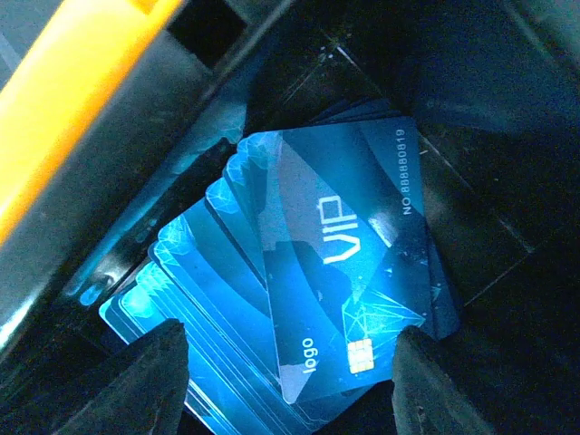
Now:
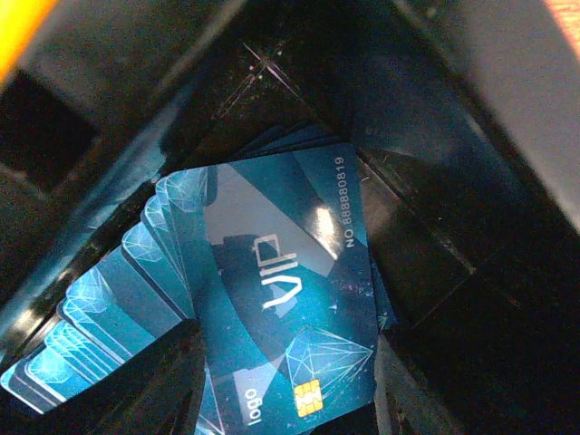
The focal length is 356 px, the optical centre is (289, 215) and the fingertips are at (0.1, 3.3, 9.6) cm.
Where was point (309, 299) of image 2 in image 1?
[366, 259]
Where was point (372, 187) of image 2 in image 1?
[429, 160]
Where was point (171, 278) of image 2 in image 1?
[244, 229]
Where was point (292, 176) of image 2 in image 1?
[356, 144]
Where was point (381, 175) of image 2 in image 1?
[439, 149]
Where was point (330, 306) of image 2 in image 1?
[385, 269]
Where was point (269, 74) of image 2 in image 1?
[339, 54]
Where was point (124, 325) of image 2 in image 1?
[202, 269]
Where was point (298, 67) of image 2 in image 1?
[368, 43]
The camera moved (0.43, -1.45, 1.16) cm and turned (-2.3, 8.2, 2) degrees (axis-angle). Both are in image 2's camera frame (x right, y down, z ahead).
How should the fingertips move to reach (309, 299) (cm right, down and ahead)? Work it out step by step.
Match in image 1: (366, 259)
Lens distortion: small
With the camera's turn undone = (366, 259) rotated by (2.3, -8.2, -2) degrees = (315, 242)
Parallax in y = 242 − 299 = -57 px
Pixels from centre = 242 − 215 = 27 px
Depth = (focal length × move down − pixels from centre × move ahead) ÷ parallax = (356 × (-1.45) − 27 × 1.16) ÷ (-57) = (-516.2 − 31.32) ÷ (-57) = -547.52 ÷ (-57) = 9.6 cm
Right of the camera = (x − centre x) × depth ÷ focal length = (309 − 289) × 9.6 ÷ 356 = 0.5 cm
Down from the camera = (y − centre y) × depth ÷ focal length = (299 − 215) × 9.6 ÷ 356 = 2.3 cm
From the fingertips = (right, down, depth) − fingertips = (0.5, 2.3, 9.6) − (0.1, 3.3, 9.6) = (0.4, -1.0, 0.0) cm
Between the fingers? maybe
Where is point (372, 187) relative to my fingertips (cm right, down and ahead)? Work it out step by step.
Match in image 1: (429, 160)
Lens distortion: small
With the camera's turn undone = (429, 160) rotated by (2.3, -8.2, -2) degrees = (372, 144)
Parallax in y = 144 − 187 = -43 px
Pixels from centre = 144 − 215 = -71 px
Depth = (focal length × move down − pixels from centre × move ahead) ÷ parallax = (356 × (-1.45) − (-71) × 1.16) ÷ (-43) = (-516.2 − (-82.36)) ÷ (-43) = -433.84 ÷ (-43) = 10.1 cm
Right of the camera = (x − centre x) × depth ÷ focal length = (372 − 289) × 10.1 ÷ 356 = 2.4 cm
Down from the camera = (y − centre y) × depth ÷ focal length = (187 − 215) × 10.1 ÷ 356 = -0.8 cm
From the fingertips = (right, down, depth) − fingertips = (2.4, -0.8, 10.1) − (0.1, 3.3, 9.6) = (2.3, -4.1, 0.5) cm
Between the fingers? no
